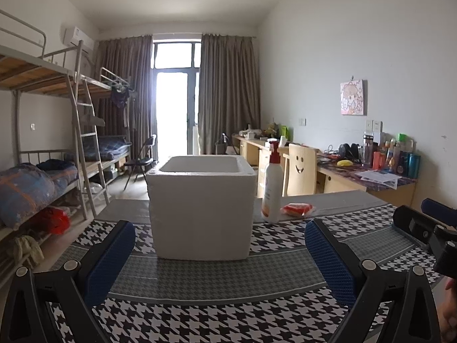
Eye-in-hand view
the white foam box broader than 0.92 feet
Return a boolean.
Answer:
False
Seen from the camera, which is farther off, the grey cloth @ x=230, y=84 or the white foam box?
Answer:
The grey cloth
